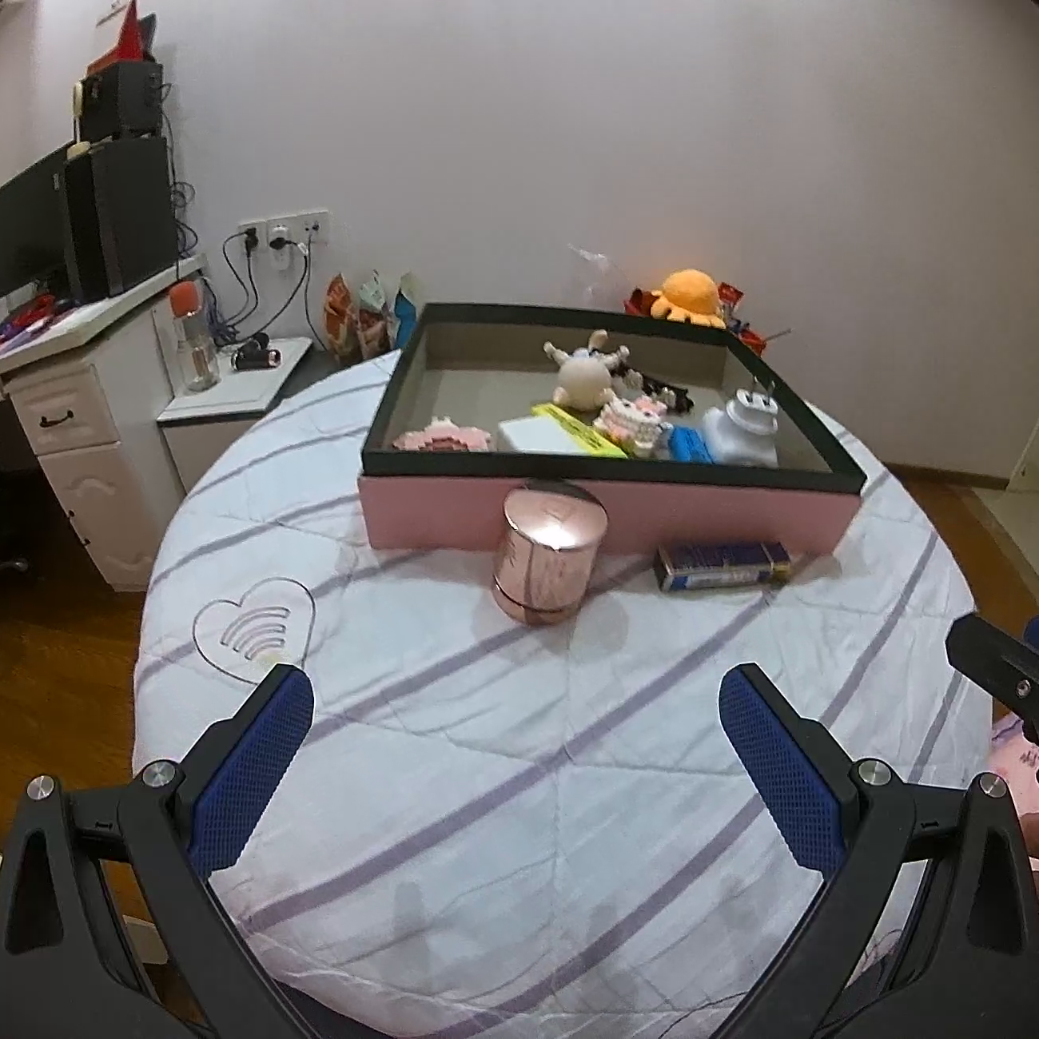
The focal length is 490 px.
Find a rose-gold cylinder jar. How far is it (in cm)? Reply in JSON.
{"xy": [547, 553], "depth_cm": 19.8}
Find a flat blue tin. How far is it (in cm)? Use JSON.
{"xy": [721, 565], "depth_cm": 24.2}
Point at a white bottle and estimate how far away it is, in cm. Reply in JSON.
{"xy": [745, 428], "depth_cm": 29.1}
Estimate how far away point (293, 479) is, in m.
0.290
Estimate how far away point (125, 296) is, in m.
0.704
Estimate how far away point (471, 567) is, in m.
0.249
